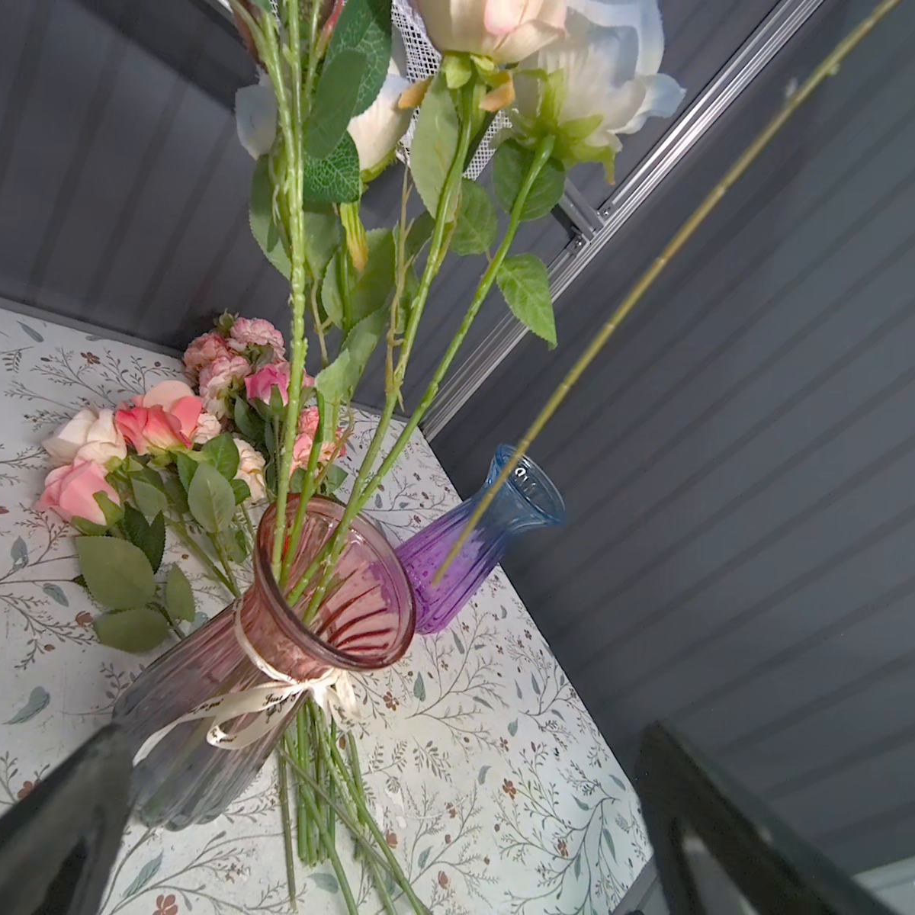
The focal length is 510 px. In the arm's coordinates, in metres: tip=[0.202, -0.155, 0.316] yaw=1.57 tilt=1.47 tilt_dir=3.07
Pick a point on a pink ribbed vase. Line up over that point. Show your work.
Pink ribbed vase: pixel (332, 585)
Spot straight below the gripper: below the image
Offset right in the image ≈ 0.057 m
Offset up in the image ≈ 0.167 m
Image right, in the arm's axes = (cos(yaw), sin(yaw)) = (cos(1.57), sin(1.57)) = (0.001, 1.000)
Image up, in the arm's axes = (-sin(yaw), cos(yaw)) = (-1.000, 0.001)
Move = offset right × image right + offset up × image up = 0.057 × (0.001, 1.000) + 0.167 × (-1.000, 0.001) = (-0.167, 0.057) m
Goal = tip + move = (0.202, -0.155) + (-0.167, 0.057) = (0.035, -0.098) m
Distance to move = √((-0.167)² + 0.057²) = 0.176 m
Already lined up (within 0.02 m)? 0.176 ≥ 0.02, so no
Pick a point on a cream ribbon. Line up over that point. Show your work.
Cream ribbon: pixel (277, 706)
Spot straight below the gripper: below the image
Offset right in the image ≈ 0.048 m
Offset up in the image ≈ 0.107 m
Image right, in the arm's axes = (cos(yaw), sin(yaw)) = (cos(1.57), sin(1.57)) = (0.001, 1.000)
Image up, in the arm's axes = (-sin(yaw), cos(yaw)) = (-1.000, 0.001)
Move = offset right × image right + offset up × image up = 0.048 × (0.001, 1.000) + 0.107 × (-1.000, 0.001) = (-0.107, 0.048) m
Goal = tip + move = (0.202, -0.155) + (-0.107, 0.048) = (0.095, -0.107) m
Distance to move = √((-0.107)² + 0.048²) = 0.117 m
Already lined up (within 0.02 m)? 0.117 ≥ 0.02, so no
